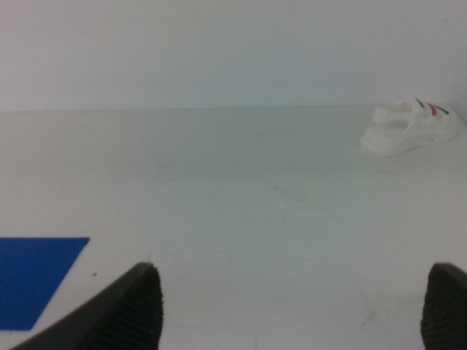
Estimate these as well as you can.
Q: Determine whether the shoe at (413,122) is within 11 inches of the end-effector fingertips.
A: Nope.
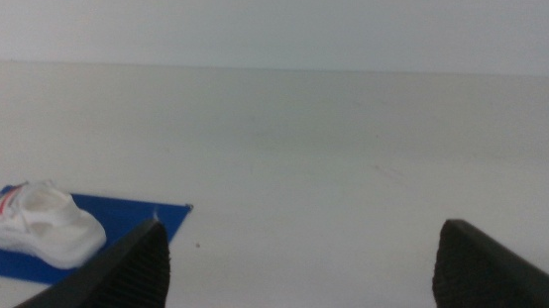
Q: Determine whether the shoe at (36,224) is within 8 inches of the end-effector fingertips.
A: Nope.
